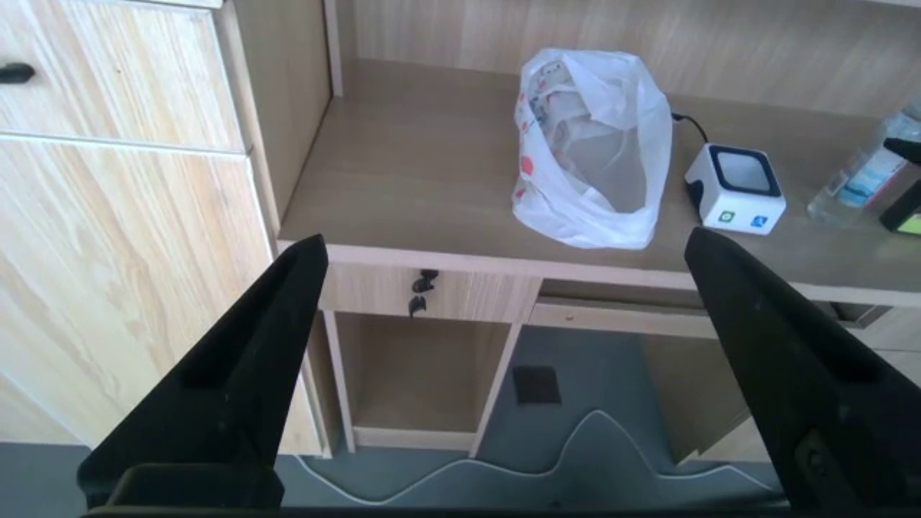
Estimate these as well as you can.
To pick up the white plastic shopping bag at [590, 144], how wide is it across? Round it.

~19 cm

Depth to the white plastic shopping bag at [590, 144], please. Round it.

~65 cm

